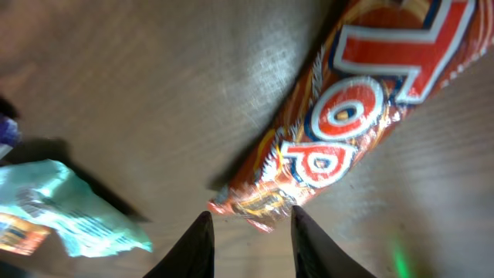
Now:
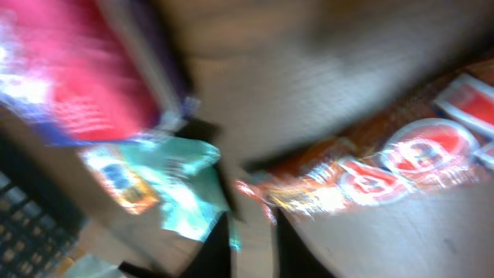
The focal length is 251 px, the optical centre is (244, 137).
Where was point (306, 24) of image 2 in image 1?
[47, 15]
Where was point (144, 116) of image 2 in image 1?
out of view
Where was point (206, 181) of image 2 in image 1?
[77, 197]
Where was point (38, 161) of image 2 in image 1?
out of view
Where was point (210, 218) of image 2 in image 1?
[97, 231]
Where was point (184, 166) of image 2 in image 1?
[37, 191]
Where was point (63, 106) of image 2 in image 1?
out of view
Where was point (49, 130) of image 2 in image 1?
out of view
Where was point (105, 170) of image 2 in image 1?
out of view
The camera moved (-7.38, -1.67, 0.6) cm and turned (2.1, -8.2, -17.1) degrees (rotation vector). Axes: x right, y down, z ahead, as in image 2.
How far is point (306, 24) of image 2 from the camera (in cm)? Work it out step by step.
Same point in image 1: (47, 15)
Lens distortion: small
Corrected for the turn = (47, 15) rotated by (-2.1, 8.2, 17.1) degrees = (139, -6)
Parallax in x = 139 - 306 = -167 px
Pixels from centre = 139 - 244 = -105 px
Depth = (focal length × move right - pixels from centre × move ahead) / parallax = (251 × (-7.38) - (-105) × 0.6) / (-167) = (-1852.38 - (-63)) / (-167) = -1789.38 / (-167) = 10.7 cm
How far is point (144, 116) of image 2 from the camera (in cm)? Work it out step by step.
Same point in image 1: out of view, so can't triangulate
Depth by eye ≈ 12.6 cm
